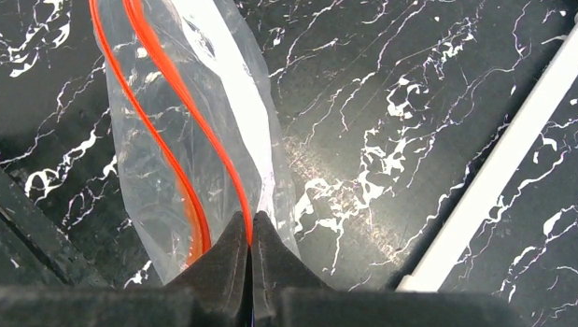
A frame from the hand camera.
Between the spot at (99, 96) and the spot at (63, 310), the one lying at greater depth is the spot at (99, 96).
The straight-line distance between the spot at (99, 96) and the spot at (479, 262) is 40.3 cm.
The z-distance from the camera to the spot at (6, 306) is 3.1 cm.
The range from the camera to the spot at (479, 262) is 39.7 cm.
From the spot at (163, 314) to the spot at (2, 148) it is 44.4 cm.
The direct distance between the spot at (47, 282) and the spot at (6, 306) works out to 41.5 cm.
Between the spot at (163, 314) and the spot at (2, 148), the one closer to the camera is the spot at (163, 314).
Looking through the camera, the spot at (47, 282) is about 37.2 cm away.
